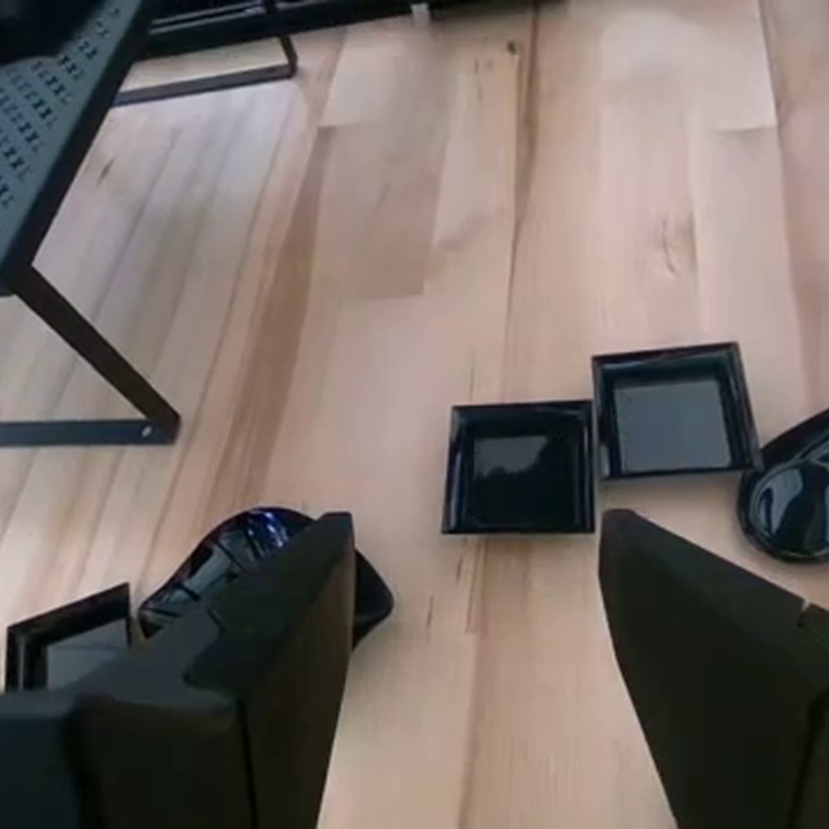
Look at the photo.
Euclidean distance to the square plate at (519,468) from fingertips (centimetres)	22
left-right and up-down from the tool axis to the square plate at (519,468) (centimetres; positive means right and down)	[3, 7]
